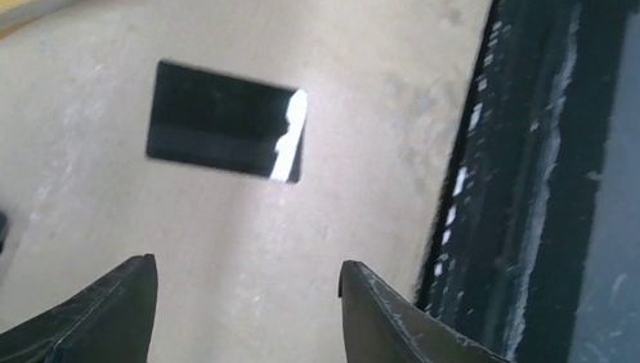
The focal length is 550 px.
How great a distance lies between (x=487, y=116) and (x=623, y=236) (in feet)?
0.444

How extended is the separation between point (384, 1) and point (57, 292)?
25.3 centimetres

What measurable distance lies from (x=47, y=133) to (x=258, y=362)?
0.154 meters

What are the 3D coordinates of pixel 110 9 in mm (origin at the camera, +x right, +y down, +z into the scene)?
(-108, -88, 275)

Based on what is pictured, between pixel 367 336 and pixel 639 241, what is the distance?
368 mm

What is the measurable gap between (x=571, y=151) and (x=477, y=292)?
0.127 metres

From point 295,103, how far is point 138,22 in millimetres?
95

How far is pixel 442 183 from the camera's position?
13.79 inches

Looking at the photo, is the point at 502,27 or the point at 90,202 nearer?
the point at 90,202

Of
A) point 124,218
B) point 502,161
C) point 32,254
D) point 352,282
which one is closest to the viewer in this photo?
point 352,282

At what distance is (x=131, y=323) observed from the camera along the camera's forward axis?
11.9 centimetres

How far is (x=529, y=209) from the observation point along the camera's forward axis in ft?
1.217

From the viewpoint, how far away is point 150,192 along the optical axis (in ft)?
0.886

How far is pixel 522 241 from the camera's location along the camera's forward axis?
0.364m

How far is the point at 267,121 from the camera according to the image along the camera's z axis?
304 mm

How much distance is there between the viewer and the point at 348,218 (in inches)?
12.49

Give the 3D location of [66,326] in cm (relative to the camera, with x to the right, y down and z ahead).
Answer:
(-4.4, 2.5, 9.2)

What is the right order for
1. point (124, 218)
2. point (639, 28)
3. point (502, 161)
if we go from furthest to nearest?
point (639, 28), point (502, 161), point (124, 218)

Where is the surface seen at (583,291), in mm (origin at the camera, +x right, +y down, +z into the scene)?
(173, 73, 378)

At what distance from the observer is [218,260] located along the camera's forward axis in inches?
11.03

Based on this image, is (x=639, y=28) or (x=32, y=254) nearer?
(x=32, y=254)

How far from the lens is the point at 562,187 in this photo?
15.12 inches
